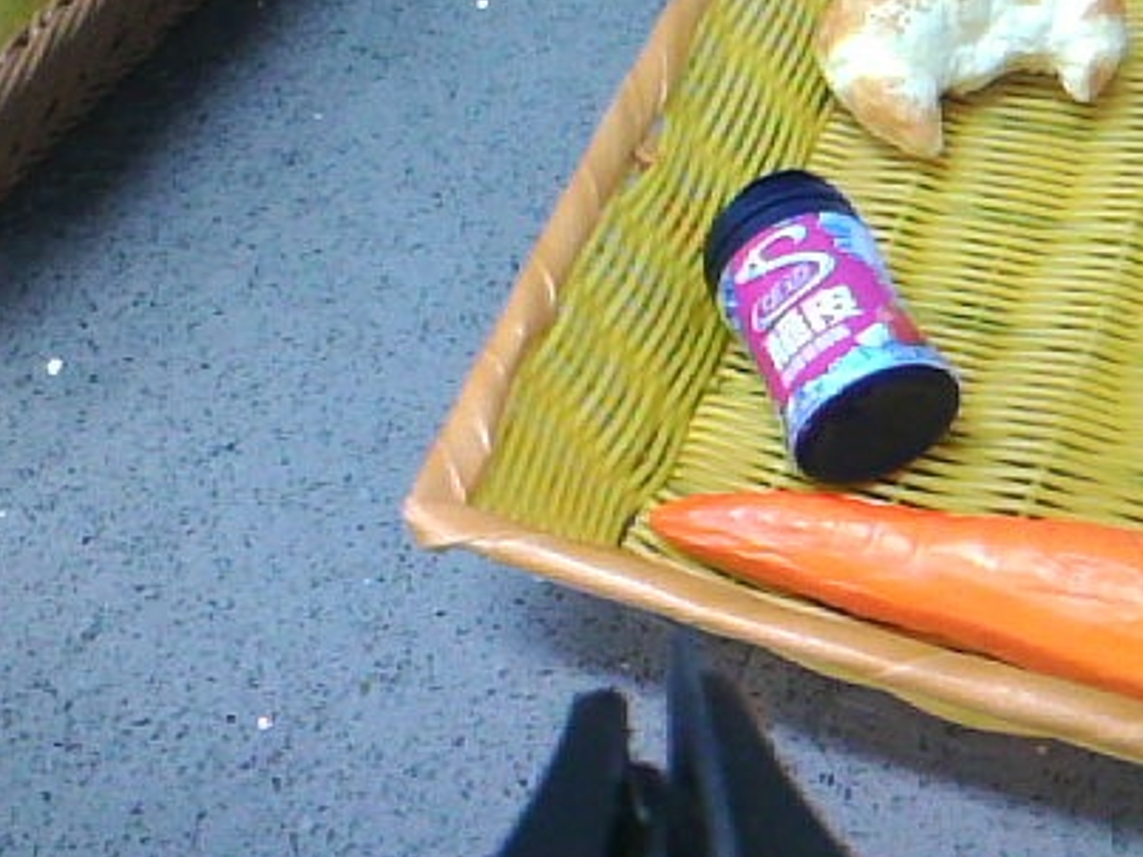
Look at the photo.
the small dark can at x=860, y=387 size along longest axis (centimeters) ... 8.8
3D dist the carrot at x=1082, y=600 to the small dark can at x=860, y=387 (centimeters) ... 7.3
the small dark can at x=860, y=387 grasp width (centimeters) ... 4.1
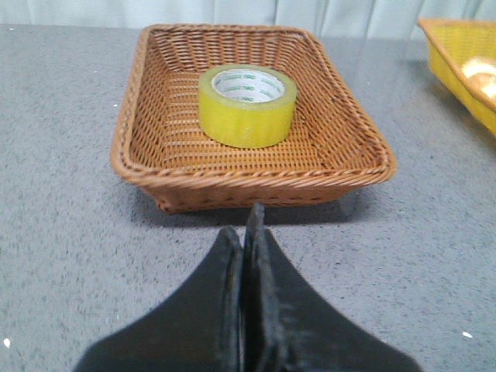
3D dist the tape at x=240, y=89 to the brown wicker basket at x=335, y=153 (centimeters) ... 14.2
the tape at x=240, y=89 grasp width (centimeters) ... 10.2
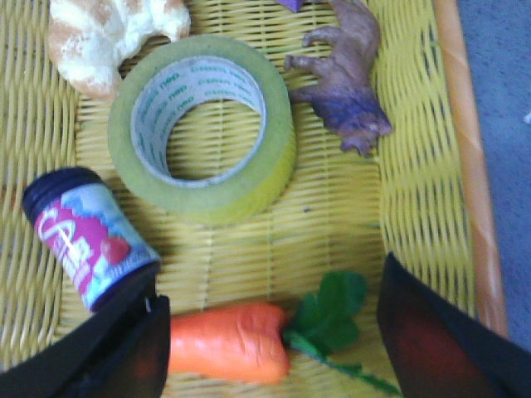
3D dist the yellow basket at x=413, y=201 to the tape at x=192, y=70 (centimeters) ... 16.0
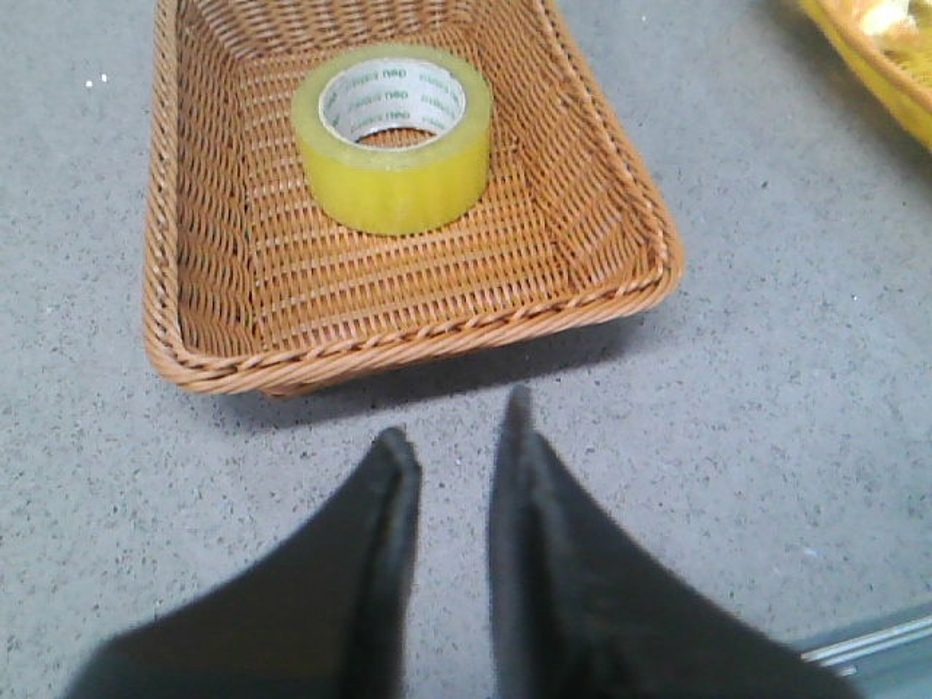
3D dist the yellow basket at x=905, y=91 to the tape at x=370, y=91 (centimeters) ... 31.2
